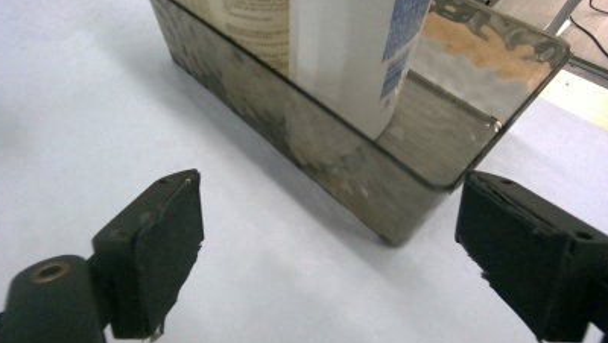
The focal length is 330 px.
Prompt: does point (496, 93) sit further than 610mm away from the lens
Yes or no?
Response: no

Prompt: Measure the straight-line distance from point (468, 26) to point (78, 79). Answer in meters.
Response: roughly 0.322m

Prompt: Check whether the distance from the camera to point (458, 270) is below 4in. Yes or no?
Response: no

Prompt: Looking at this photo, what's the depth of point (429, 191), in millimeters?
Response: roughly 146mm

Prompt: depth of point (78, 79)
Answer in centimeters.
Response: roughly 28.4cm

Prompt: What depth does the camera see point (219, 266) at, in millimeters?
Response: roughly 199mm

